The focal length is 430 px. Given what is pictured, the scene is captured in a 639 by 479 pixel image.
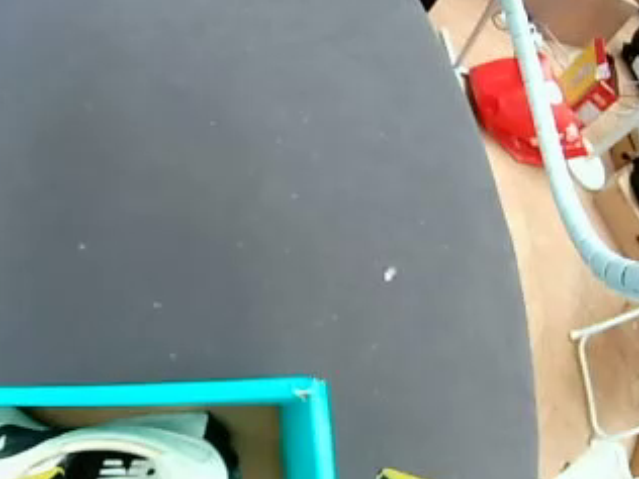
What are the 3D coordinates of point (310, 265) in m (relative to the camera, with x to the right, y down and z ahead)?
(-0.007, 0.021, 0.343)

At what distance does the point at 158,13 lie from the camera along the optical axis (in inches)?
16.57

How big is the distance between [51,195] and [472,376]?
39.9 cm

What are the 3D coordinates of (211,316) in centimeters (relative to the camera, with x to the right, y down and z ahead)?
(-8.2, 5.8, 31.3)

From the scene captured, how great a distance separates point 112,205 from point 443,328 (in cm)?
29.8

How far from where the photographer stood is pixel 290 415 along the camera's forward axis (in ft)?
0.793

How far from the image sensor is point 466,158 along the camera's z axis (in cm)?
41.5

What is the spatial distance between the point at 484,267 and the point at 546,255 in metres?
1.162

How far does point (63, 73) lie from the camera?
1.222ft

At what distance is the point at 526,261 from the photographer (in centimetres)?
131.6

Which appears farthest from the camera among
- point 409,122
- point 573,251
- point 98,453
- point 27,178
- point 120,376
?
point 573,251

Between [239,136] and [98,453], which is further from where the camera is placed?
[239,136]

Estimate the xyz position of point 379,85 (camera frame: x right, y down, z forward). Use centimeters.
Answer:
(6.7, -16.1, 42.7)

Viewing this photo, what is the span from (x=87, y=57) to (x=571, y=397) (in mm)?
1519

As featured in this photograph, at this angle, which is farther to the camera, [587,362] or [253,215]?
[587,362]

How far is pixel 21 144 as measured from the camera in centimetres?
33.6

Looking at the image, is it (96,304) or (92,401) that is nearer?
(92,401)

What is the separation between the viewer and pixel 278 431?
0.950 ft

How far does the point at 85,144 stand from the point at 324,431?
328 millimetres

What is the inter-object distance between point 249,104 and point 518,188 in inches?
50.84

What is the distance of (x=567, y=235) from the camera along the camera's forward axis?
1.392 meters

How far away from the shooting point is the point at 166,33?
0.410 meters

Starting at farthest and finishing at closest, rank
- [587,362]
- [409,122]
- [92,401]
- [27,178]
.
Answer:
[587,362]
[409,122]
[27,178]
[92,401]
